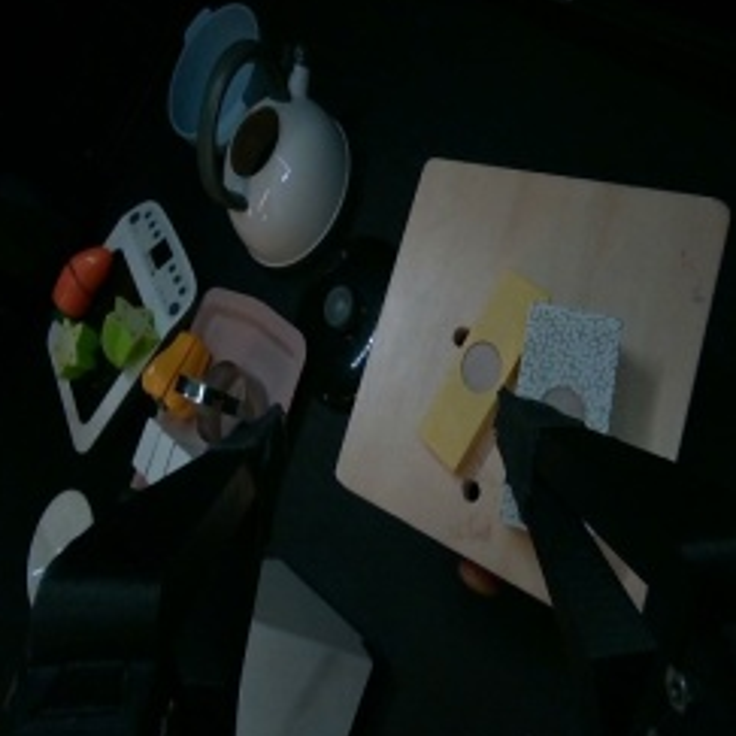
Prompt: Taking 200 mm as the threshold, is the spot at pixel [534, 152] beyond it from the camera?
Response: Yep

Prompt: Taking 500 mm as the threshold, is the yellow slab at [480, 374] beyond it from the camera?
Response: Nope

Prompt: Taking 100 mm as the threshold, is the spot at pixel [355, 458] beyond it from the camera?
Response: Yep

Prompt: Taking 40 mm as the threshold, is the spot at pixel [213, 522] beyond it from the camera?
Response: Yep

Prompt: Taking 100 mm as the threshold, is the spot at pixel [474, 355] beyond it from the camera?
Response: Yep

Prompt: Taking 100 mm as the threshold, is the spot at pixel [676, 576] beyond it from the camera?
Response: Nope

